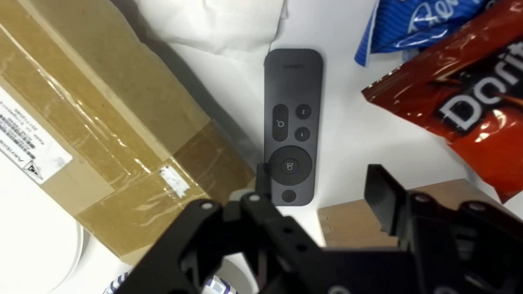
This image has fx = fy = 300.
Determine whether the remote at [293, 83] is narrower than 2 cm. No
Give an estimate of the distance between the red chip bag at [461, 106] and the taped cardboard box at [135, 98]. Roughly 196 mm.
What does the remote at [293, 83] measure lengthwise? I'd put the remote at [293, 83] at 139 mm.
